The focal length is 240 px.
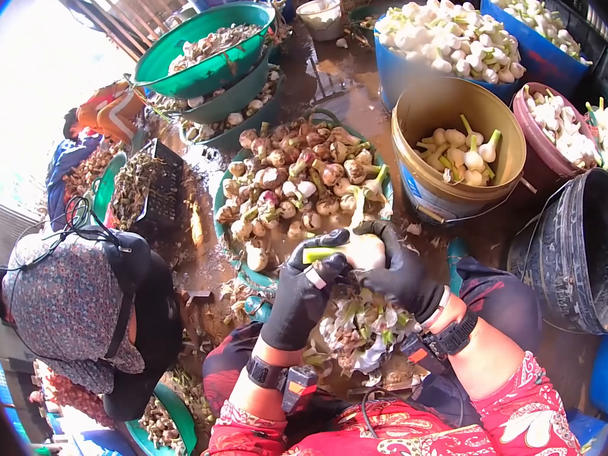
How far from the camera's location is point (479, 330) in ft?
0.638

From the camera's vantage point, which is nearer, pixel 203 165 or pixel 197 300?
pixel 197 300

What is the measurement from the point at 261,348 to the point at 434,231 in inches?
24.13

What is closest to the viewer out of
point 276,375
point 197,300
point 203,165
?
point 276,375

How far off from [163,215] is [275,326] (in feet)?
2.866

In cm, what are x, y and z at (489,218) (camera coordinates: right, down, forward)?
(59.7, -3.7, 58.1)

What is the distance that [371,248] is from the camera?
270 mm

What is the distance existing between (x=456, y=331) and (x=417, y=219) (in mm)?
519

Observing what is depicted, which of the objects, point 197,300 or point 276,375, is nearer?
point 276,375

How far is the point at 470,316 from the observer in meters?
0.208

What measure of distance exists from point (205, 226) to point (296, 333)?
2.596 feet

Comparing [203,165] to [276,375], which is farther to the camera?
[203,165]

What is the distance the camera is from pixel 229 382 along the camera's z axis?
284mm

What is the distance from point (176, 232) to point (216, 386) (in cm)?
85.1

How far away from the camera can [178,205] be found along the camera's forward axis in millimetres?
1003

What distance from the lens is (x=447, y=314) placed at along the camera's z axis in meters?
0.218

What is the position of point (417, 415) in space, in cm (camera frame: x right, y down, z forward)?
(16.6, 28.2, 23.5)

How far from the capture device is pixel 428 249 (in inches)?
25.16

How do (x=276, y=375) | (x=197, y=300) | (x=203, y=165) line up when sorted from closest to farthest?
(x=276, y=375) → (x=197, y=300) → (x=203, y=165)

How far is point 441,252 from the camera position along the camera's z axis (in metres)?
0.622

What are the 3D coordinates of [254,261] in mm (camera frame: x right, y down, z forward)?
(-130, 87, 607)

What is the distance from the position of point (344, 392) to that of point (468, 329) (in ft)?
1.857

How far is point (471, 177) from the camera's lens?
0.473 m
